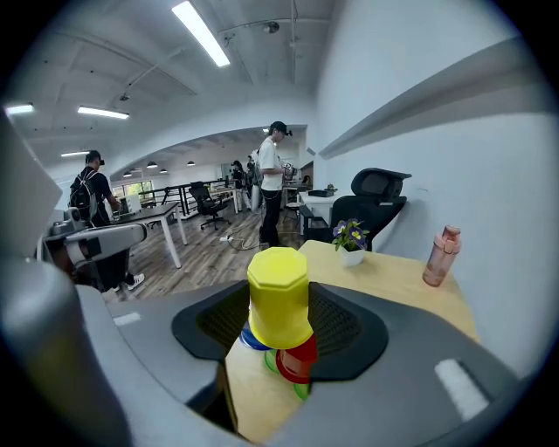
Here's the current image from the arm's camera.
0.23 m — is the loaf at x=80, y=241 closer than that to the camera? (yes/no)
I can't tell, because I don't see any loaf.
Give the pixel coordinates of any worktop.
x=384, y=276
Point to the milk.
I can't see the milk here.
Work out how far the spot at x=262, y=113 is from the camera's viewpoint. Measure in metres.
2.39 m.
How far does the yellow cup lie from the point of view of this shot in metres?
0.08 m.
